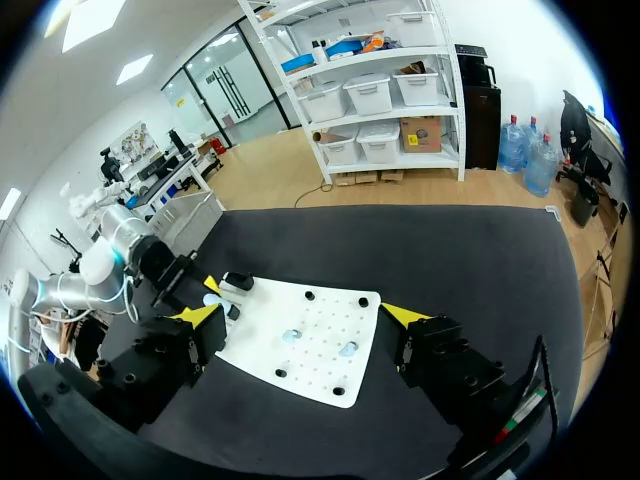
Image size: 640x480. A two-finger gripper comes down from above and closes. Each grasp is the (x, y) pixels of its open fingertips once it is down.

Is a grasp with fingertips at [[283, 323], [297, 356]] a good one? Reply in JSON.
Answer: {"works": true}

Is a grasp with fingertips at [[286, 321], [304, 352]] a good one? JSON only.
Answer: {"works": true}

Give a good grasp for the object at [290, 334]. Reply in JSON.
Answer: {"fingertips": [[289, 327], [299, 347]]}

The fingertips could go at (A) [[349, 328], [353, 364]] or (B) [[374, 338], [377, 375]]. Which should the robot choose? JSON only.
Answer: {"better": "A", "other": "misses"}

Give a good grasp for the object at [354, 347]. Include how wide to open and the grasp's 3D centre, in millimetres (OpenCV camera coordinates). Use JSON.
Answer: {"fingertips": [[345, 337], [356, 356]], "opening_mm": 31, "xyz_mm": [53, 139, 228]}

